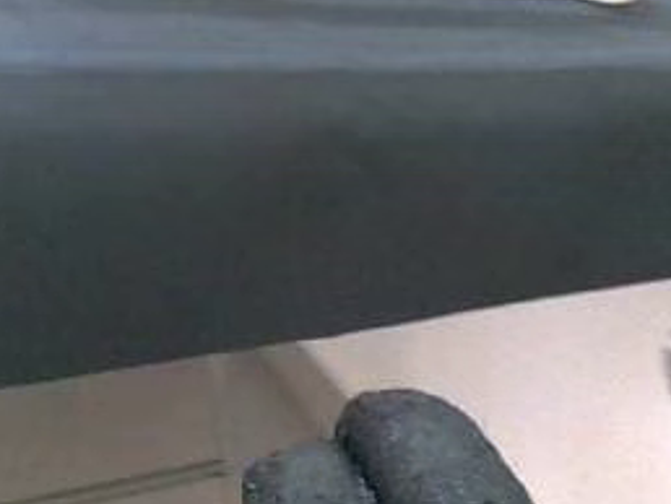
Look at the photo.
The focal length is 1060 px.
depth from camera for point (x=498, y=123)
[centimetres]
Looks like 44.2 centimetres.

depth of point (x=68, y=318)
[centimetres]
Roughly 35.5 centimetres from the viewpoint.

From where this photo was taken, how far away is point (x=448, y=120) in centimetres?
It's roughly 42.6 centimetres from the lens.

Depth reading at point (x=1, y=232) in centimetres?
The camera is 33.2 centimetres from point (x=1, y=232).

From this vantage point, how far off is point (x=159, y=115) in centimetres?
It's about 35.4 centimetres away.

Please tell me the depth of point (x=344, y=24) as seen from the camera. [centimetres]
That's 43.4 centimetres.

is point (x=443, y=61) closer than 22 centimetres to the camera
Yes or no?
No

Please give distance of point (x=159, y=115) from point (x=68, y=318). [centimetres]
They're about 7.4 centimetres apart.

